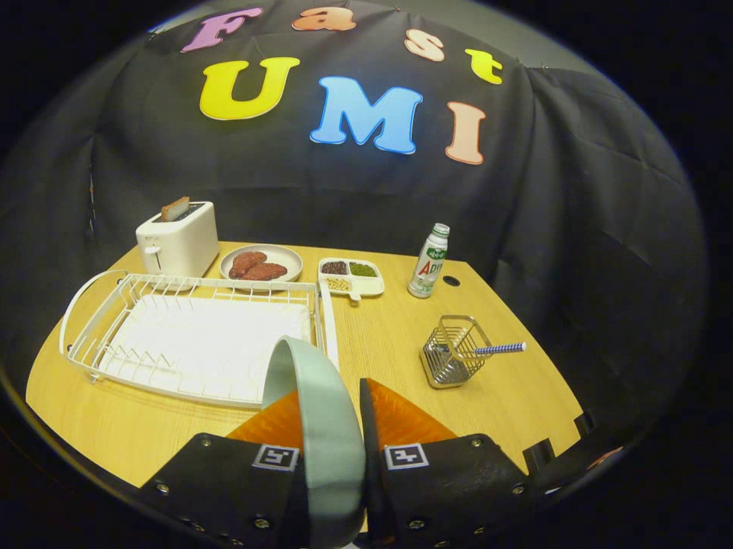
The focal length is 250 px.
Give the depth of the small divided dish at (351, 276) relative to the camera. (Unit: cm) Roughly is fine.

About 60 centimeters

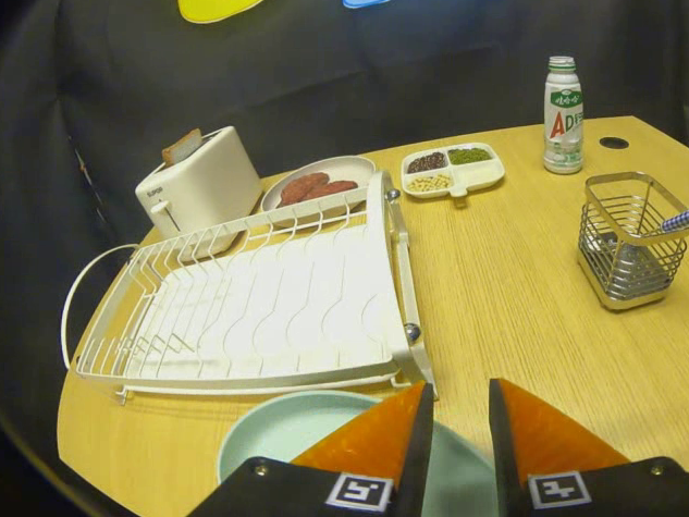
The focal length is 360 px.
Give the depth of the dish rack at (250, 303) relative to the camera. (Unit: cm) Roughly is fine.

About 43 centimeters

